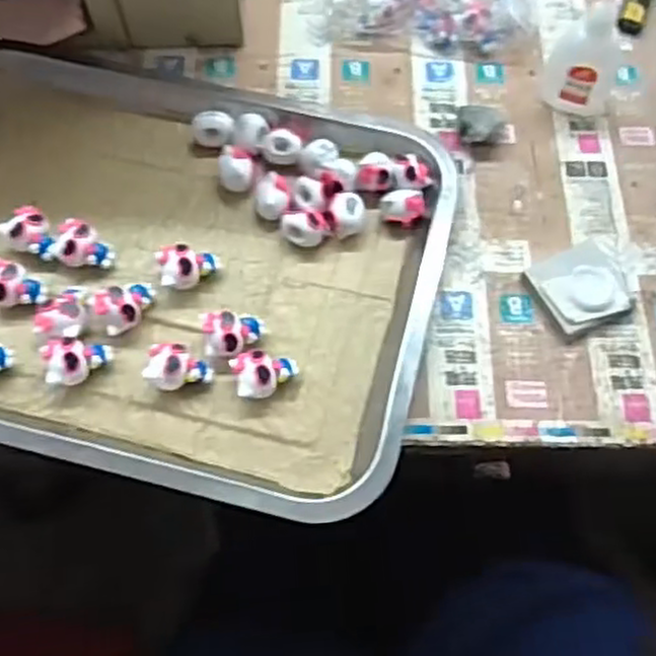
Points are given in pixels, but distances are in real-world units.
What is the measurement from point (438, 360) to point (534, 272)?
0.083 meters

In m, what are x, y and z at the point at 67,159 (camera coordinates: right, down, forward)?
(-0.168, -0.108, 0.484)

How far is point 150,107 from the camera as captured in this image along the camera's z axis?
504 millimetres

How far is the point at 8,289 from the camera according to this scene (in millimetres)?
421

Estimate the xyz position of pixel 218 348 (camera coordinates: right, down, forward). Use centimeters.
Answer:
(-6.0, 1.2, 41.1)

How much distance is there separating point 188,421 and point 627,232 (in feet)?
0.970

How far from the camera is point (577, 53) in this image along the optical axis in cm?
47.6

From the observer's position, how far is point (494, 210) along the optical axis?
0.476 m

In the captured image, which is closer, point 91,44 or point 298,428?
point 298,428

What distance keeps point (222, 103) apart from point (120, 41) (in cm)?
9.5

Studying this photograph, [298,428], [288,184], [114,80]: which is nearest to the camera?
[298,428]

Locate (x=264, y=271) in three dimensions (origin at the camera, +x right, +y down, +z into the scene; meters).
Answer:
(-0.038, -0.034, 0.451)

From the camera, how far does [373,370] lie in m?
0.418

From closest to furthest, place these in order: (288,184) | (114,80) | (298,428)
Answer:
(298,428) < (288,184) < (114,80)

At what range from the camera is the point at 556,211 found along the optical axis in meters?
0.475

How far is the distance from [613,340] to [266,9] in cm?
34.4

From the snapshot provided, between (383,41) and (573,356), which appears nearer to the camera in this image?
(573,356)

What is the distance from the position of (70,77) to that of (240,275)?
0.193 metres

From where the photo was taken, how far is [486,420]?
412 millimetres

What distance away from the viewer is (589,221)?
1.547 ft

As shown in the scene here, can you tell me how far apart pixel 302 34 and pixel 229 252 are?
0.191 meters

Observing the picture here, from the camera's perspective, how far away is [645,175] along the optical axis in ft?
1.596

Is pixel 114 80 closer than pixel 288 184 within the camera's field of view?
No
